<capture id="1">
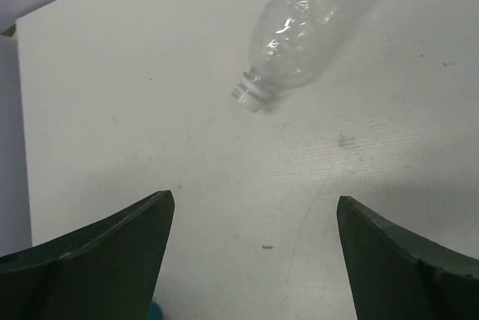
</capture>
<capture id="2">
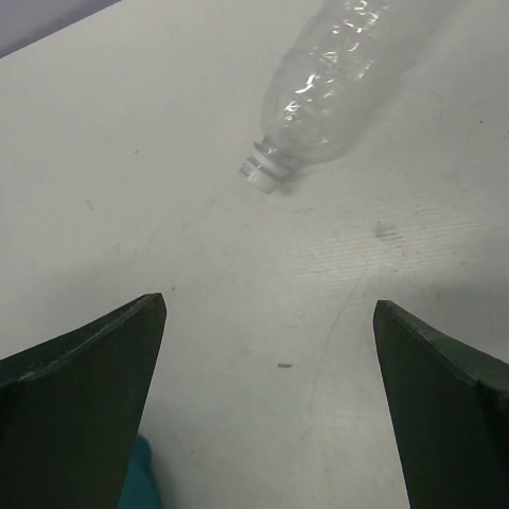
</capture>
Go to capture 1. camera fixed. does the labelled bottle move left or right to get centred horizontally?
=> left
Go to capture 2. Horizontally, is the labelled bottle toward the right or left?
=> right
